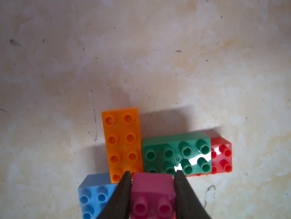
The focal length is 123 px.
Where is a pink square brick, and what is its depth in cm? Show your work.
Location: (152, 191)
Edges: (130, 195), (175, 196)
Apparent size = √((175 − 130)² + (196 − 195)²) = 45 px
Physical size ≈ 2.7 cm
Depth = focal length × physical size / apparent size = 123 × 2.7 / 45 = 7.4 cm
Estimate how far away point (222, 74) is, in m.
0.142
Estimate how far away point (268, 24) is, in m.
0.137
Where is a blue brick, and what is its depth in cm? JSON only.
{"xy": [92, 197], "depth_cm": 11.5}
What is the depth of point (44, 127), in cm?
14.5
